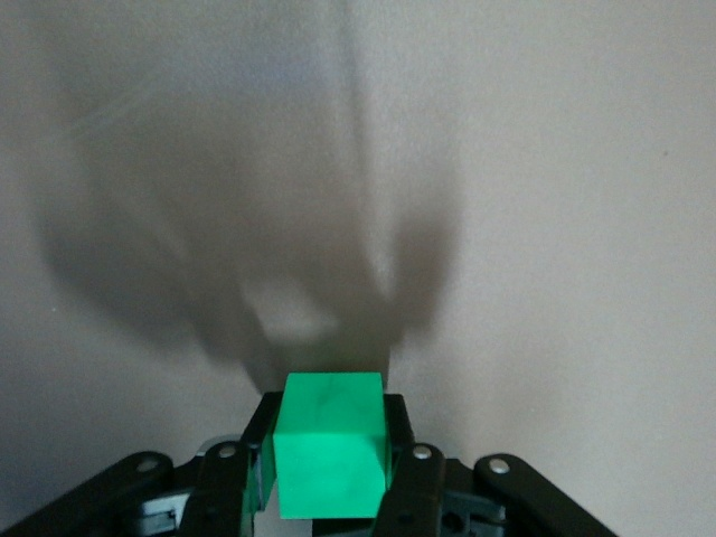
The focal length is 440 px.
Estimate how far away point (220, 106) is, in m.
0.12
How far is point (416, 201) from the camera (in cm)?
13.6
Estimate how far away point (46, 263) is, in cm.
13.6
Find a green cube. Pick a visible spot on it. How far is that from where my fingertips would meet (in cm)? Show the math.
Where the fingertips would meet: pixel (334, 437), depth ≈ 16.4 cm
Green cube: pixel (329, 435), depth ≈ 13.1 cm
Ahead = object depth − fingertip depth = 13.1 − 16.4 = -3.3 cm
Right of the fingertips ≈ 0.1 cm
Down from the fingertips ≈ -1.3 cm
Total distance = √(ahead² + right² + down²) = √((-3.3)² + 0.1² + (-1.3)²) = 3.5 cm
